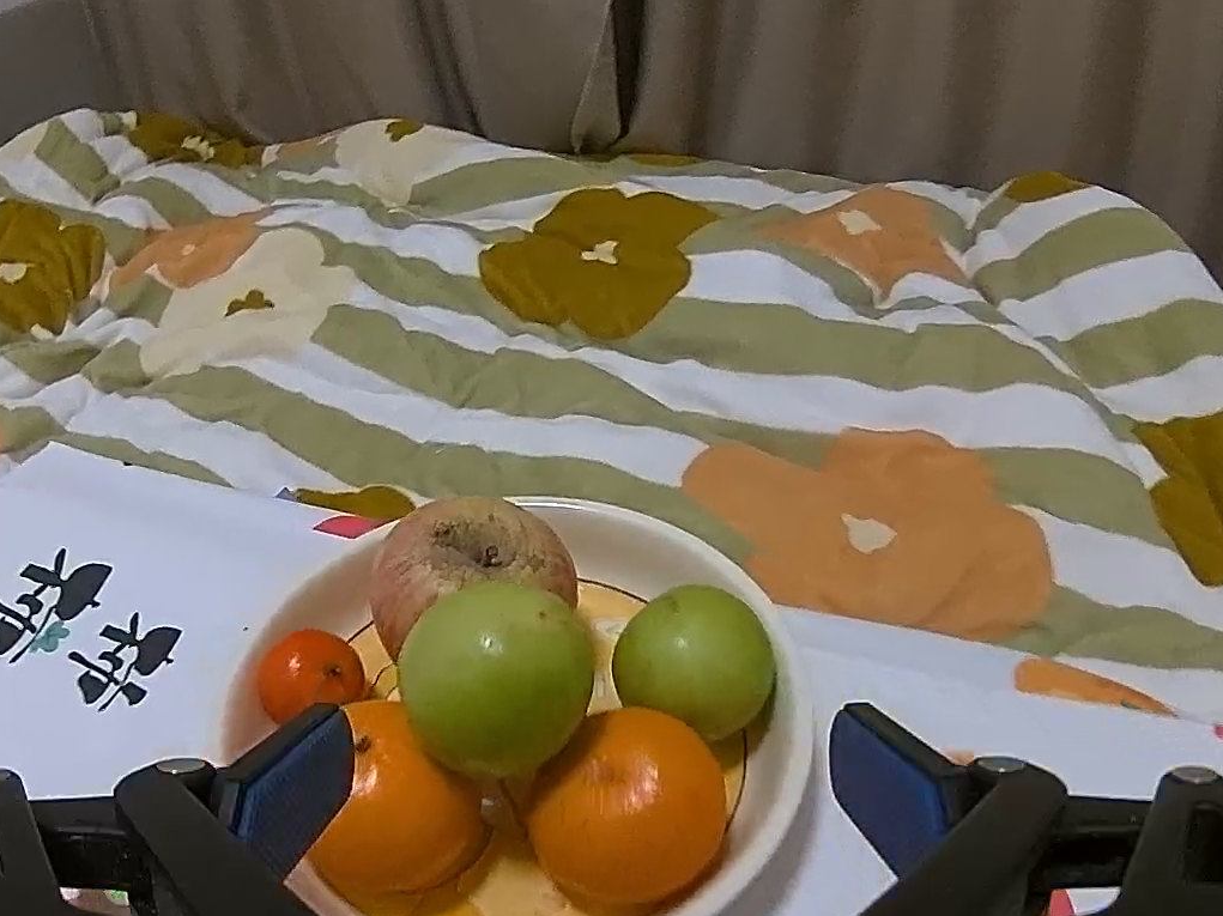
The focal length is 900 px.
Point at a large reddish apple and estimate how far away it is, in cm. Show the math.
Location: (454, 544)
Endpoints: (370, 593), (558, 538)
Span in pixels = √((558 - 370)² + (593 - 538)²) = 196 px
True span ≈ 6.7 cm
Depth = focal length · true span / span in pixels = 900 · 6.7 / 196 = 30.8 cm
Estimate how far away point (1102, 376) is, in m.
0.799
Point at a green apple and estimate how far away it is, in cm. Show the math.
Location: (694, 657)
Endpoints: (625, 626), (771, 689)
Span in pixels = √((771 - 625)² + (689 - 626)²) = 159 px
True span ≈ 5.2 cm
Depth = focal length · true span / span in pixels = 900 · 5.2 / 159 = 29.4 cm
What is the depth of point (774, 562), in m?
0.617
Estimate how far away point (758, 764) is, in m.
0.281
